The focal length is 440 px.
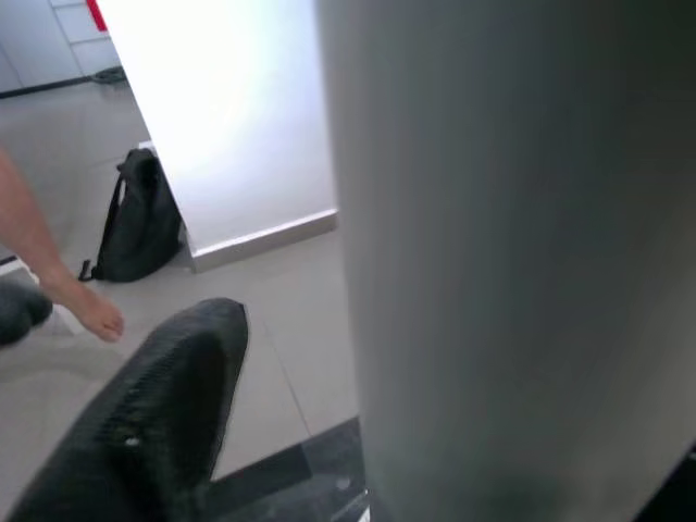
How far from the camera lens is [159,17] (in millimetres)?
893

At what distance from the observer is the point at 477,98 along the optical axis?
3.6 centimetres

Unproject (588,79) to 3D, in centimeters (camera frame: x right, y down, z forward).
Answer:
(1.8, -1.3, 3.3)

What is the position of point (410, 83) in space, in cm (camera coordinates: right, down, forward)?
(0.5, -1.5, 3.9)

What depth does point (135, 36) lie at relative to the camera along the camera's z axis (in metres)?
0.907

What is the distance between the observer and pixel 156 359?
2.79 inches

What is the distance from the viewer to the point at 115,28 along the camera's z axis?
893 mm

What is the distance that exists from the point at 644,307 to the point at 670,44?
0.84 inches

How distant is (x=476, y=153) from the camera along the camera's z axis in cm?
3.7

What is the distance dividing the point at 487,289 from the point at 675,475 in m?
0.030

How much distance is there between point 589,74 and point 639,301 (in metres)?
0.020

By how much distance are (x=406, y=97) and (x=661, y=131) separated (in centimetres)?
2.0

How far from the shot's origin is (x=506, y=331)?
40 mm

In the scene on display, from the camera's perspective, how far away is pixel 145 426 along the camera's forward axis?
62 millimetres

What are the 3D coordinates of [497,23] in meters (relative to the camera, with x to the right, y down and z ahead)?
(0.012, -0.020, 0.037)

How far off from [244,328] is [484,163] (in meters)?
0.071

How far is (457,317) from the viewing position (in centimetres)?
4.2
